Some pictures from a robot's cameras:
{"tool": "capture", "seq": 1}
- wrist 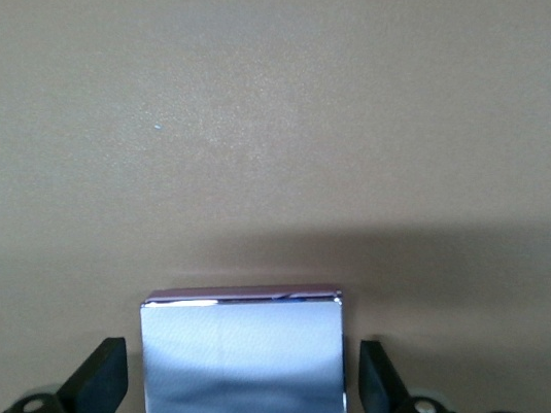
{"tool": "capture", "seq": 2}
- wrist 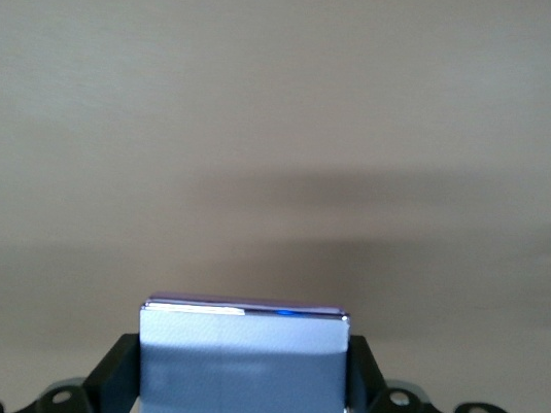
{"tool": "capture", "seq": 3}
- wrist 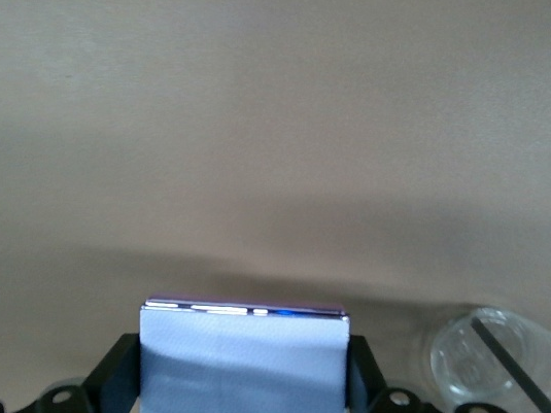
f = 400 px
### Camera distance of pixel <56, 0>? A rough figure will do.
I'd estimate 8 inches.

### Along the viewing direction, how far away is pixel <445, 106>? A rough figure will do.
Depth: 8 inches.

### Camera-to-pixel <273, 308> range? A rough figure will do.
I'd say 6 inches.

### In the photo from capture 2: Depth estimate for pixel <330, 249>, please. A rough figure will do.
Its depth is about 14 inches.

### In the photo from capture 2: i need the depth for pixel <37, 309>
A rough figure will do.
Estimated at 13 inches.

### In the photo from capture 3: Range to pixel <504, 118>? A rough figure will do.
I'd estimate 8 inches.

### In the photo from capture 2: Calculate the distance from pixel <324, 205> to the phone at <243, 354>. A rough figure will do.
Approximately 8 inches.

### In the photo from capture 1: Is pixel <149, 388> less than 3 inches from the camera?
no

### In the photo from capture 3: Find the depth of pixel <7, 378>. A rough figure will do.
I'd estimate 9 inches.

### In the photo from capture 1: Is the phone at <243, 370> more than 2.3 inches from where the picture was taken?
yes

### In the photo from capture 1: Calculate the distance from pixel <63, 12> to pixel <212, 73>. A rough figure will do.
It comes to 3 inches.

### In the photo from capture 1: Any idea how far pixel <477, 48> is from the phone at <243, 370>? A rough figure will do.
Around 6 inches, point to point.

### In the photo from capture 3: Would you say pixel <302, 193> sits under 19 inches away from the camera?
yes

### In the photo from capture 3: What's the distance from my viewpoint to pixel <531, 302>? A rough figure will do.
Approximately 9 inches.

